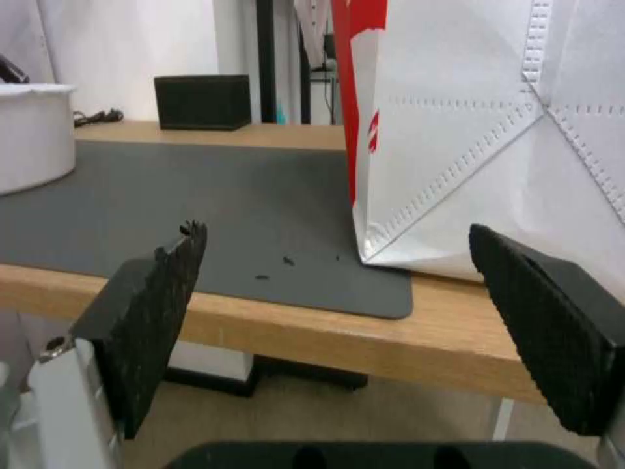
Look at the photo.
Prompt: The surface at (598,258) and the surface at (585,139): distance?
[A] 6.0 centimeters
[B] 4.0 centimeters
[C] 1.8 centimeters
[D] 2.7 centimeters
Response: [A]

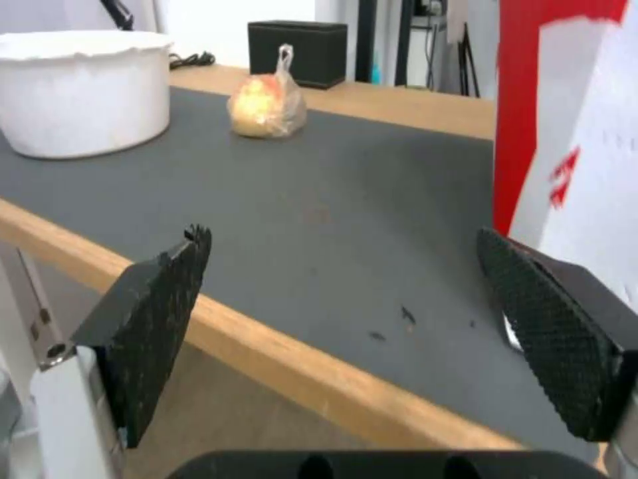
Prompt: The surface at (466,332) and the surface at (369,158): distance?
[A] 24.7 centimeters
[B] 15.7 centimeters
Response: [A]

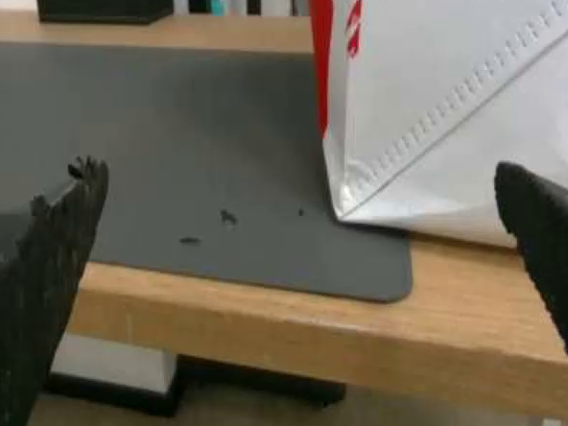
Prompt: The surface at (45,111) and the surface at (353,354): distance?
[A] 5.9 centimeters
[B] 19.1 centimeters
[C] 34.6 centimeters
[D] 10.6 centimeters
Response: [C]

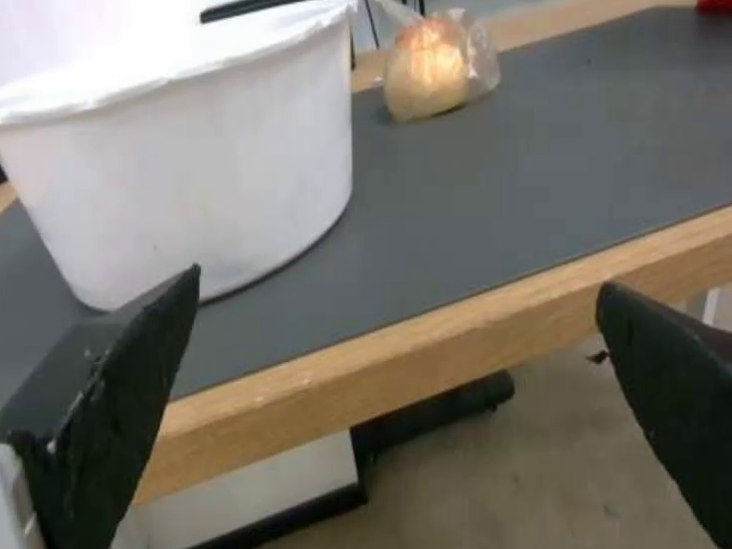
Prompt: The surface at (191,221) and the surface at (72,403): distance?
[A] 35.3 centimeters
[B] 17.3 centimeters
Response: [B]

